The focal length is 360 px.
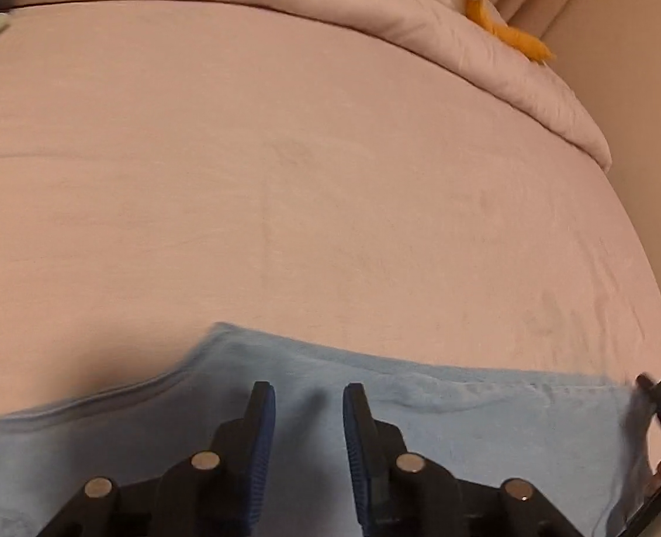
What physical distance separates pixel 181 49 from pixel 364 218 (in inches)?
9.40

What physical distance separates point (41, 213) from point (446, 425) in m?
0.260

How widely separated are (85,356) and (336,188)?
18.7 centimetres

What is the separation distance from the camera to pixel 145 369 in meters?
0.140

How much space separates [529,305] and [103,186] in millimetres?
329

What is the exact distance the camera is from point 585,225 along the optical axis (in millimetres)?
431

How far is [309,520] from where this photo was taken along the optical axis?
5.05 inches

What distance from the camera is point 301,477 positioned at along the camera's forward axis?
0.137 meters

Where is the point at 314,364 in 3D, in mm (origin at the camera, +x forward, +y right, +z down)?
(161, -7, 44)

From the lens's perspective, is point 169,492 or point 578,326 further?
point 578,326

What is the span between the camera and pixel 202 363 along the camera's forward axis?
0.143 m

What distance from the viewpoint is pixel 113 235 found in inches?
6.48

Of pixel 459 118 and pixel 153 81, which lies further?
pixel 459 118

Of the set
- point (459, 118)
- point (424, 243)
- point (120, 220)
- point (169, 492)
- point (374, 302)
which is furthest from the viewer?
point (459, 118)

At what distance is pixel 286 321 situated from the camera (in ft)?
0.593

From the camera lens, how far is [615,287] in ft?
1.288

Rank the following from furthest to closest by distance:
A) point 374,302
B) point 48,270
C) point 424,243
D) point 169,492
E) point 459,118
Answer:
point 459,118 > point 424,243 > point 374,302 > point 48,270 > point 169,492

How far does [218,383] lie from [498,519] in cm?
11.9

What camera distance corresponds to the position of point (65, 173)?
0.169m

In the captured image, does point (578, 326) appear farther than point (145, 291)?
Yes

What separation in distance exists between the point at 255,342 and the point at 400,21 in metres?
0.487

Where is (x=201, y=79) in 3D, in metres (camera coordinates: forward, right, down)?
(0.256, -0.104, -0.160)

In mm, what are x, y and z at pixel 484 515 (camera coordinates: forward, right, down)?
(59, 35, 52)
